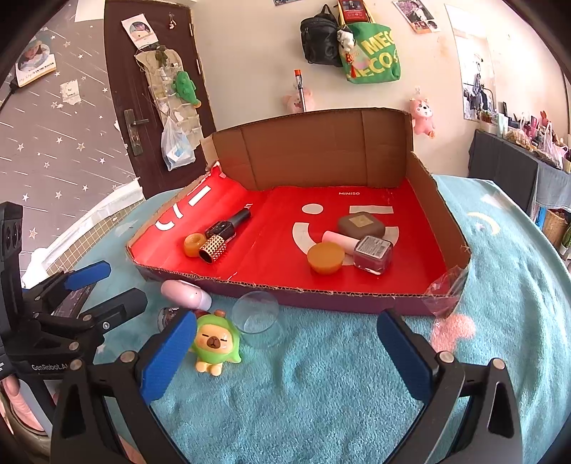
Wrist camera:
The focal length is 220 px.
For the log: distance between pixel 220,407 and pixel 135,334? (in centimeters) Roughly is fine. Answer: 14 cm
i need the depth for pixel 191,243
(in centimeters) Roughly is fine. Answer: 28 cm
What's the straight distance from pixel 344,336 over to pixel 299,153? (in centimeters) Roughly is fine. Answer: 30 cm
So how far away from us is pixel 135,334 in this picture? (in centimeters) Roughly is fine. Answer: 19 cm
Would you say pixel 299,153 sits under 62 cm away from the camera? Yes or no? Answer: yes
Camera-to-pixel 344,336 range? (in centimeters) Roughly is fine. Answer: 16 cm
